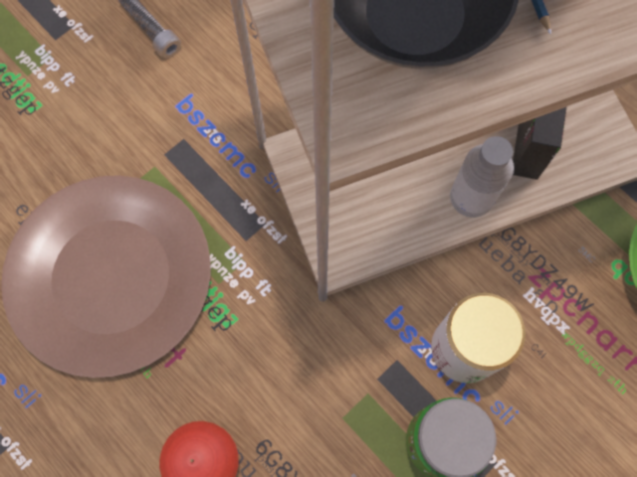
### Next, the distance between the bolt seen at <153, 29> and the bottle seen at <482, 177>.
437 mm

### the depth at the jar seen at <451, 438>?
675 mm

### Which is farther out, the bolt seen at <153, 29> or the can seen at <478, 338>?
the bolt

### What is the depth separation between the point at <625, 25> and the point at <547, 286>, the farther of the two?
287 mm

### Kindly provide the distance between the point at <297, 86> and the jar seen at <451, 438>.
356 mm

